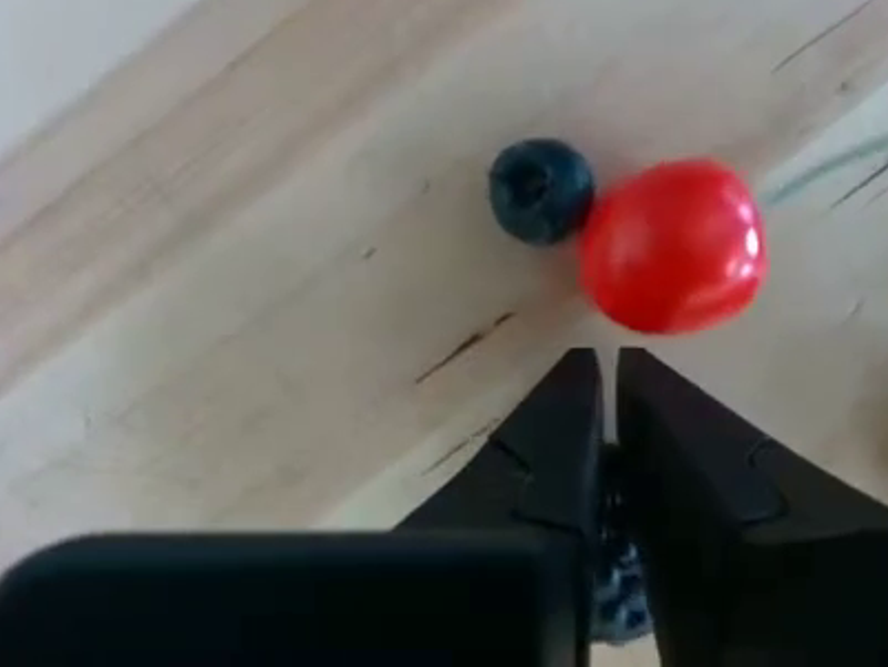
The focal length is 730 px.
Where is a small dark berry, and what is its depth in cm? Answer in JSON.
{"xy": [541, 187], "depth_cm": 10.1}
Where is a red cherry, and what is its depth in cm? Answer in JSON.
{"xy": [674, 249], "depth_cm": 9.4}
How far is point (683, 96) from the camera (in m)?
0.110
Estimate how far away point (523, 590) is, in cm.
3.6
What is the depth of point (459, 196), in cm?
10.8
